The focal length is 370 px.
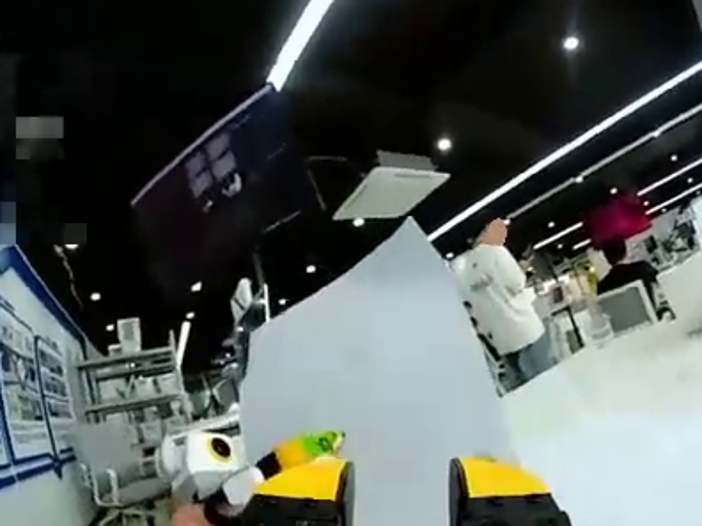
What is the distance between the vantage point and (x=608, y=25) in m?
2.105

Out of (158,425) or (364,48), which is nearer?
(364,48)

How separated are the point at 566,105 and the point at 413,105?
1.678 metres

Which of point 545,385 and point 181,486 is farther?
point 545,385

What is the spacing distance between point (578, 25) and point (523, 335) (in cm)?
254.5

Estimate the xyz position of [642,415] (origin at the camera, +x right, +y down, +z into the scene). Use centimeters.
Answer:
(32.8, 17.1, 30.2)

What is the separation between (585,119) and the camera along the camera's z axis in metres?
3.367

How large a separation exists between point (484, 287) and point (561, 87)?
7.715ft

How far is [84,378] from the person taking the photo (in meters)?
3.945

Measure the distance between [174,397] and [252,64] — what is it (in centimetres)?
370.7

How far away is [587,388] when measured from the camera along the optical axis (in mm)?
524

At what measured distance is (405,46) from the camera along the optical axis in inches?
93.81

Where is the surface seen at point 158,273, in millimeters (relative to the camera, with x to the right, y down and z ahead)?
(-561, 21, 985)

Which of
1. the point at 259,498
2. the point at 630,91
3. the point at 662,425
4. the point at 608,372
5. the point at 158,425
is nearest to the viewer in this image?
the point at 259,498

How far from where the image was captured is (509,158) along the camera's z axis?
393.1cm

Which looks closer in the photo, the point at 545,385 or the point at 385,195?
the point at 545,385

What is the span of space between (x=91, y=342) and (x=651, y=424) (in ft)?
22.218

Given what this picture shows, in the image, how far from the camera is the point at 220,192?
0.873 meters

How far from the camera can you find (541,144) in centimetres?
374.2

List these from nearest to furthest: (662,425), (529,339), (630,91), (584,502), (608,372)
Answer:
(584,502) < (662,425) < (608,372) < (529,339) < (630,91)

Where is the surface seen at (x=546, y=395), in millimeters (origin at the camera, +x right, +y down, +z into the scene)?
(370, 252, 610)

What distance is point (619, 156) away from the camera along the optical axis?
13.435 feet

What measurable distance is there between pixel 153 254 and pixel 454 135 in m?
3.164
